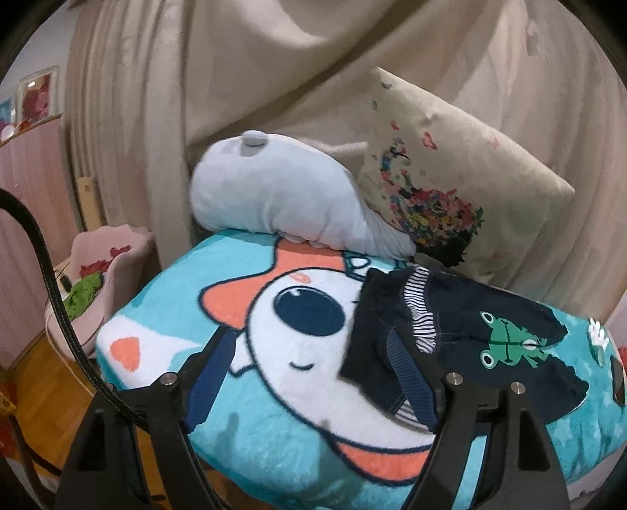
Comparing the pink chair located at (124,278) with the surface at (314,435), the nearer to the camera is the surface at (314,435).
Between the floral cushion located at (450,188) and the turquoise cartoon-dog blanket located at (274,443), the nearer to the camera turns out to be the turquoise cartoon-dog blanket.
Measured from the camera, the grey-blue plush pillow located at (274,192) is 14.9 inches away.
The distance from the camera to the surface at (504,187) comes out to 9.6 inches.
